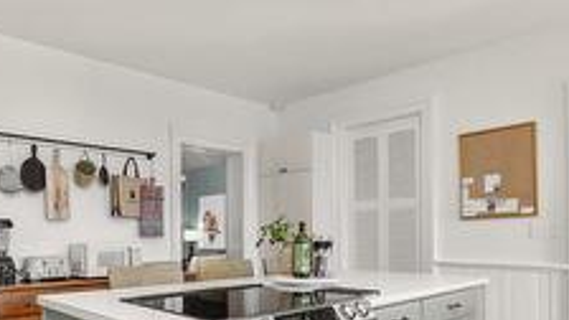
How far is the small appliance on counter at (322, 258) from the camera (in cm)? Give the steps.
Edges: (323, 238), (319, 278)
Physical size ≈ 21.5 cm
Size in pixels = sqrt((323 - 319)^2 + (278 - 238)^2) = 40 px
Focal length ≈ 500 px
Depth = focal length * physical size / size in pixels = 500 * 21.5 / 40 = 268.8 cm
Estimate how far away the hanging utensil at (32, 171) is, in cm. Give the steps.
Edges: (33, 144), (33, 193)
Physical size ≈ 34.6 cm
Size in pixels = 193 - 144 = 49 px
Depth = focal length * physical size / size in pixels = 500 * 34.6 / 49 = 353.1 cm
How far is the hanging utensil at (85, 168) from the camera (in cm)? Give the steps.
Edges: (84, 153), (84, 188)
Physical size ≈ 26.9 cm
Size in pixels = 188 - 153 = 35 px
Depth = focal length * physical size / size in pixels = 500 * 26.9 / 35 = 384.3 cm
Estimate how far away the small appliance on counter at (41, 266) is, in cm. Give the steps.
Edges: (19, 269), (68, 266)
Physical size ≈ 34.7 cm
Size in pixels = sqrt((68 - 19)^2 + (269 - 266)^2) = 49 px
Depth = focal length * physical size / size in pixels = 500 * 34.7 / 49 = 354.1 cm
